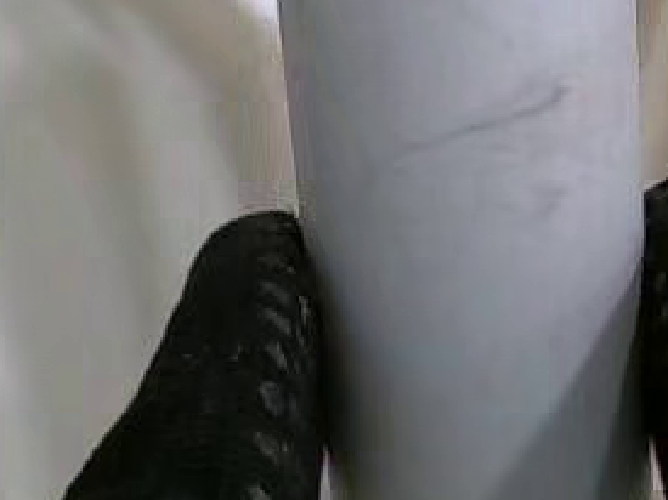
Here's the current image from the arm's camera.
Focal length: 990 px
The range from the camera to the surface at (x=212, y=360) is seven centimetres.
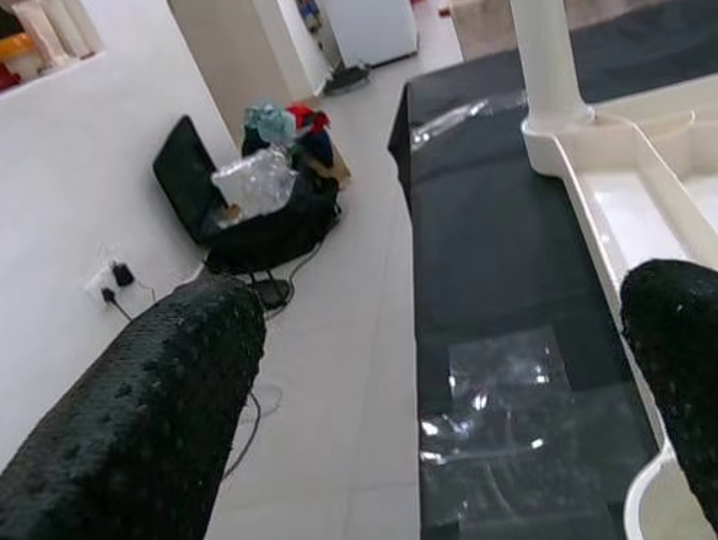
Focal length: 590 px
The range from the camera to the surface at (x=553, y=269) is thirty-three centimetres.
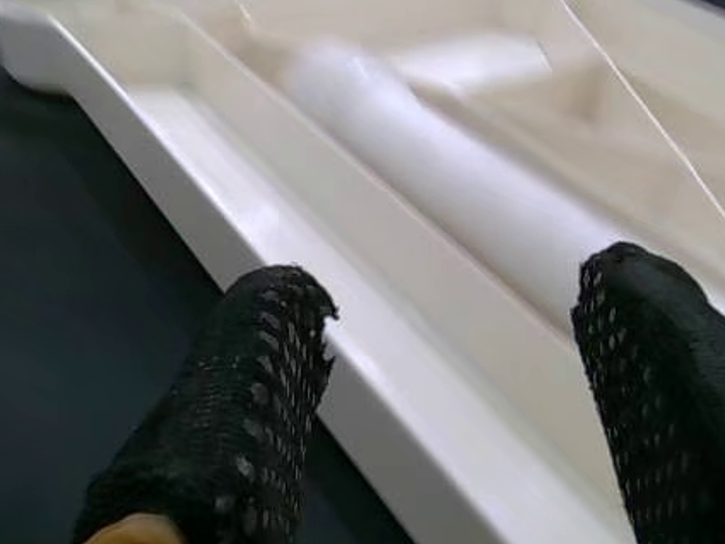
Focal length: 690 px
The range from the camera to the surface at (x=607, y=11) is thirty-nine centimetres.
